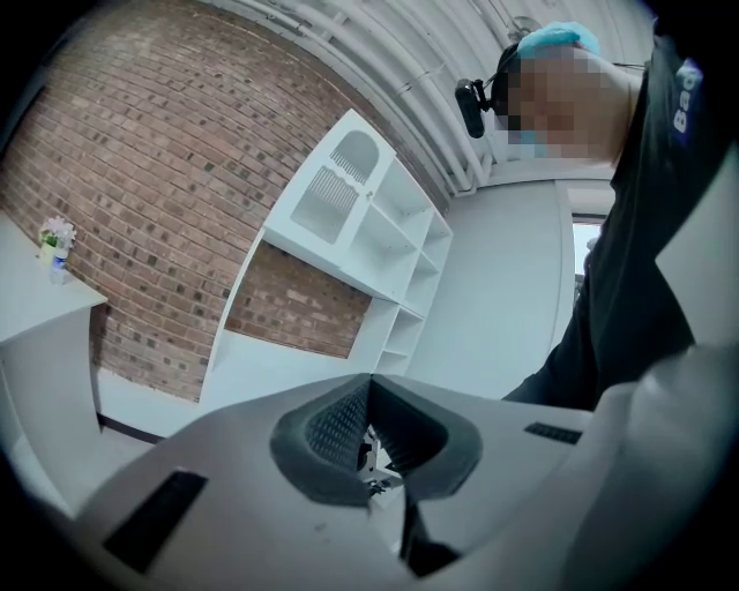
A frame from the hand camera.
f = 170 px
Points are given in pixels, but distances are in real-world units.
Q: Distance from the spot at (x=308, y=137) to the spot at (x=393, y=293)?
A: 987 mm
Q: Estimate the distance from the camera to the spot at (x=476, y=201).
A: 1468 mm
Q: Let me know the depth of the spot at (x=308, y=137).
A: 741 mm
Q: Which is the more faraway one, the spot at (x=268, y=358) or the spot at (x=393, y=292)?
A: the spot at (x=393, y=292)
Q: Depth to the spot at (x=356, y=327), please.
A: 1110 mm
Q: Between the spot at (x=476, y=201) and the spot at (x=393, y=292), what's the distance?
A: 1402 mm
Q: what's the real distance the spot at (x=356, y=327) to the spot at (x=491, y=342)
A: 900 mm
Q: Are the camera and the spot at (x=393, y=293) less than 700 mm apart?
A: no
